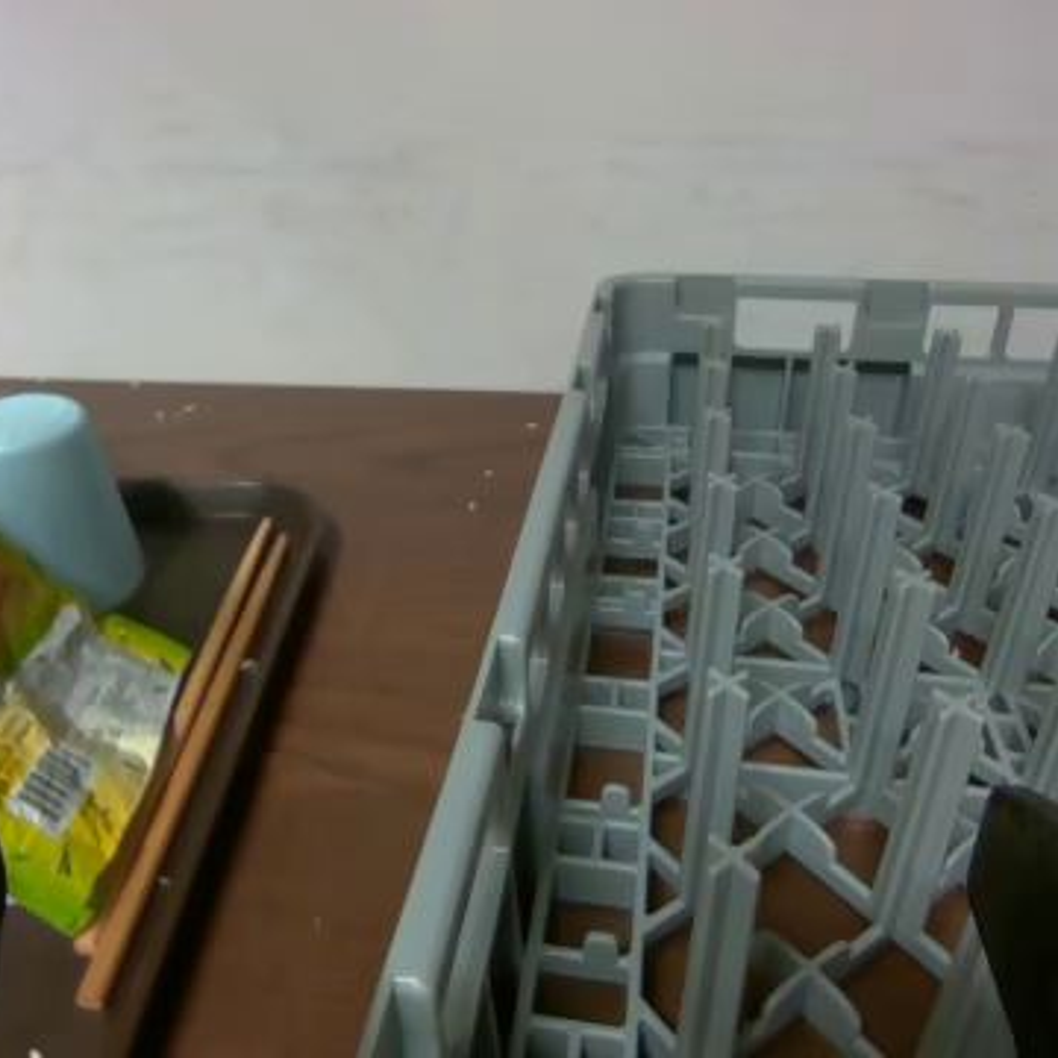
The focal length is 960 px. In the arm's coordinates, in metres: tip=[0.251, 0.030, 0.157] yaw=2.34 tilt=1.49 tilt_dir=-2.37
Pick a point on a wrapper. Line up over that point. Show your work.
Wrapper: at (45, 750)
Where the gripper would land: below the picture
Gap right in the picture ≈ -0.138 m
Gap up in the picture ≈ 0.146 m
Picture right, in the arm's axes = (cos(yaw), sin(yaw)) = (cos(2.34), sin(2.34)) = (-0.696, 0.718)
Picture up, in the arm's axes = (-sin(yaw), cos(yaw)) = (-0.718, -0.696)
Move = gap right × picture right + gap up × picture up = -0.138 × (-0.696, 0.718) + 0.146 × (-0.718, -0.696) = (-0.009, -0.201) m
New position = tip + move = (0.251, 0.030) + (-0.009, -0.201) = (0.242, -0.171) m
Distance to move = √((-0.009)² + (-0.201)²) = 0.201 m
Lined up already (within 0.02 m)? 0.201 ≥ 0.02, so no
